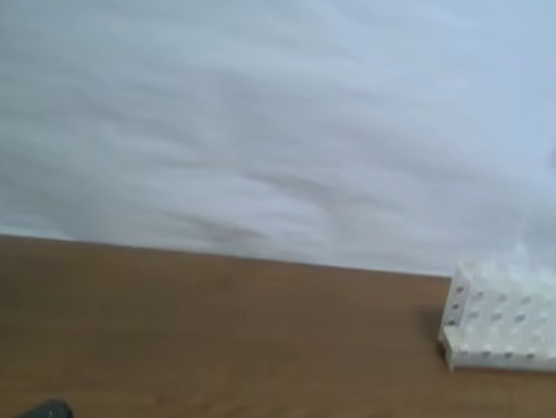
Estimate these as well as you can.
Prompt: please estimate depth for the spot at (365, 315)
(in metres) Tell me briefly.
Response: Seen from the camera, the spot at (365, 315) lies at a depth of 0.55 meters.

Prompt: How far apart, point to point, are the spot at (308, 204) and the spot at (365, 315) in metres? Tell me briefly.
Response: Measured in 3D, the distance from the spot at (308, 204) to the spot at (365, 315) is 0.16 meters.

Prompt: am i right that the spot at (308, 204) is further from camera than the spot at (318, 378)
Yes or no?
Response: Yes

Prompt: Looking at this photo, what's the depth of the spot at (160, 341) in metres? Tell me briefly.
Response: The distance from the camera to the spot at (160, 341) is 0.48 meters.

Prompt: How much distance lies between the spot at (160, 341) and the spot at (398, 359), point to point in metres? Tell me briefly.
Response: Straight-line distance, the spot at (160, 341) to the spot at (398, 359): 0.22 meters.

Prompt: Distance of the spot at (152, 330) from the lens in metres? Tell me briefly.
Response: The spot at (152, 330) is at a depth of 0.50 meters.

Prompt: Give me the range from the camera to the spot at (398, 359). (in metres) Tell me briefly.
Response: The spot at (398, 359) appears at a camera distance of 0.48 meters.

